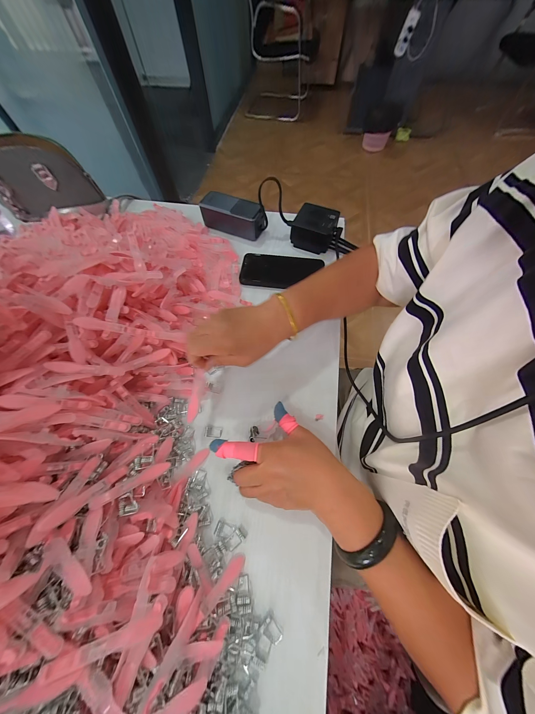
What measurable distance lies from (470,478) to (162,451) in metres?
0.313

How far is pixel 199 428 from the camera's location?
32.2cm

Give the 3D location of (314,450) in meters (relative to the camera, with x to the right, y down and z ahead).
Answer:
(0.054, 0.107, 0.259)

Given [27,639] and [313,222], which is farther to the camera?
[313,222]

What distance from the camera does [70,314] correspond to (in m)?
0.283

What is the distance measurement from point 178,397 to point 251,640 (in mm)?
278

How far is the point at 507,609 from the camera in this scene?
0.456 feet

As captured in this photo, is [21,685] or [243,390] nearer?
[21,685]

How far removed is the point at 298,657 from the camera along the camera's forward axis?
0.741ft

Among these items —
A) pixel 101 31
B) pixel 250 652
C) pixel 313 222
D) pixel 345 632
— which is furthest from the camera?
pixel 101 31

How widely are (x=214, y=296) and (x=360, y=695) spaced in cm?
107.9

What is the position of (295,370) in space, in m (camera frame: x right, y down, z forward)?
(0.044, 0.021, 0.357)

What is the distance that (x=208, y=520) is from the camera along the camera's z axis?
0.899ft

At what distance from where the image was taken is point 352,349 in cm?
117.8

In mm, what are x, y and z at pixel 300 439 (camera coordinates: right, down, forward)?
(39, 98, 267)

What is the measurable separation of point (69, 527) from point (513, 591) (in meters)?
0.350

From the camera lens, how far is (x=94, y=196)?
472 millimetres

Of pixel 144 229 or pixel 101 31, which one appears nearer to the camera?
pixel 144 229

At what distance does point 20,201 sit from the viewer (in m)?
0.440

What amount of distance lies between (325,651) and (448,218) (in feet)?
1.497

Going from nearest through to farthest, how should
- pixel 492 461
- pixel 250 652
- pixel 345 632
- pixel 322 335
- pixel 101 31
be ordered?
pixel 492 461 < pixel 250 652 < pixel 322 335 < pixel 345 632 < pixel 101 31

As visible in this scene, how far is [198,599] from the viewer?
23.1 cm

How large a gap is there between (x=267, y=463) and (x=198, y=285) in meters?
0.308
